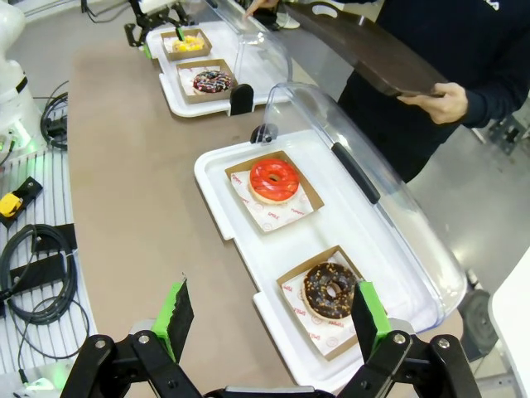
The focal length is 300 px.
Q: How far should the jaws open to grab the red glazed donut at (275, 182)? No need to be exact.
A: About 9 cm.
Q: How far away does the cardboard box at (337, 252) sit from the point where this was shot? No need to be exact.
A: About 48 cm.
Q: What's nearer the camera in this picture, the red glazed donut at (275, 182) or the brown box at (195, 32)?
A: The red glazed donut, it seems.
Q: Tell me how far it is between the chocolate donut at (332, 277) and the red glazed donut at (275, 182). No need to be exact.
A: Just about 19 cm.
